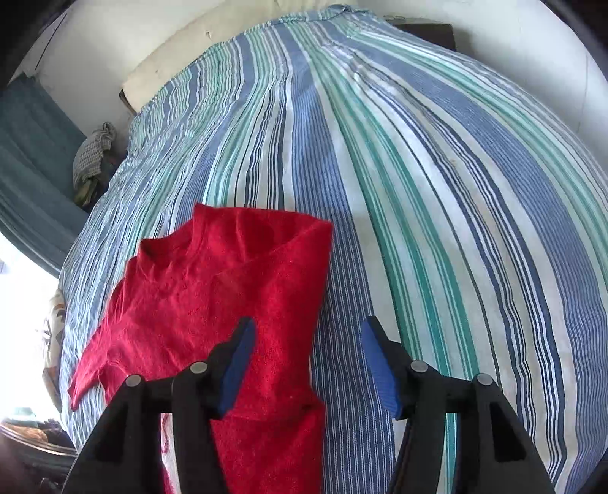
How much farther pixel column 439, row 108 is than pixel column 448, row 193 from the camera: 4.2 cm.
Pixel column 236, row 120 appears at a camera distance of 42.8 cm.
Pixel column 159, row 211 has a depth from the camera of 35.5 cm.
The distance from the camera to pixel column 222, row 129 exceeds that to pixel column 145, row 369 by 25.1 cm.
